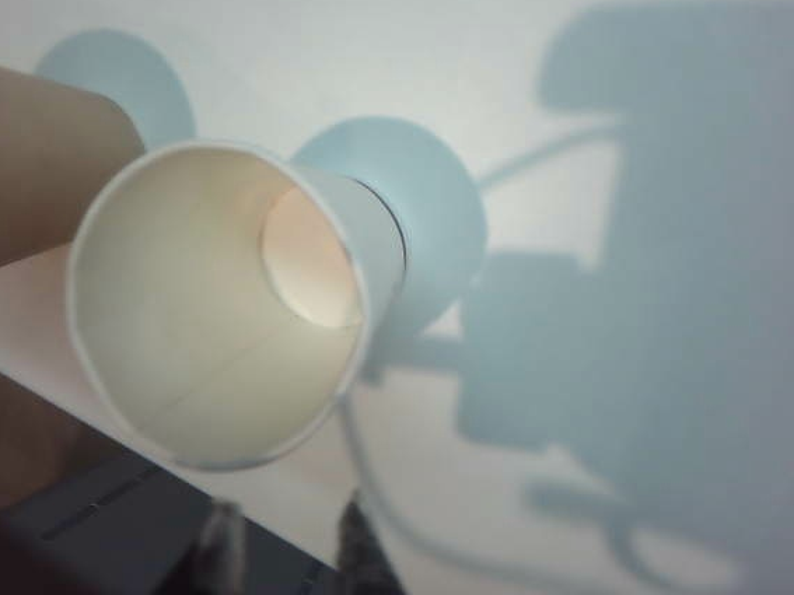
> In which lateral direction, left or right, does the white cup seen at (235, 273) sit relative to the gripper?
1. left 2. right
1
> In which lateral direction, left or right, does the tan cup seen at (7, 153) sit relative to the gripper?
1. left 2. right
1
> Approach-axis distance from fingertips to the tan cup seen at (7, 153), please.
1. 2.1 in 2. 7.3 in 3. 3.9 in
3
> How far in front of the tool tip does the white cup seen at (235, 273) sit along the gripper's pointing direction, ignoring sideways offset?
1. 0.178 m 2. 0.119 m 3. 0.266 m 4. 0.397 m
2
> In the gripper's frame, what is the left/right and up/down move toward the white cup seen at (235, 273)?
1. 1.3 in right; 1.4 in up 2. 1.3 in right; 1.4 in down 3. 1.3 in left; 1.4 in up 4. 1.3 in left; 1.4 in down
4
